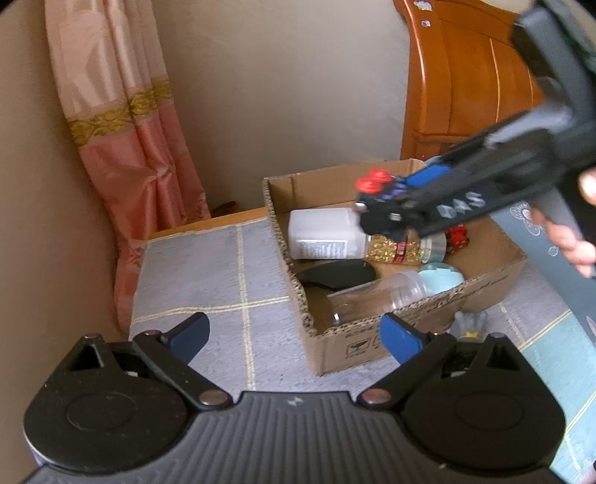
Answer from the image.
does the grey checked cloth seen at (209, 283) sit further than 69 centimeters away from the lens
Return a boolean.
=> False
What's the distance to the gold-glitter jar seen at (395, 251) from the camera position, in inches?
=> 11 inches
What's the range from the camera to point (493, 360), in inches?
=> 3 inches
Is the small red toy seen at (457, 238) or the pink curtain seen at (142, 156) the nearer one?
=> The small red toy
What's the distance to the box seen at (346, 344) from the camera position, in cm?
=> 20 centimeters
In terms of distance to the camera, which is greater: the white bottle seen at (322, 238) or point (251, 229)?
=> Point (251, 229)
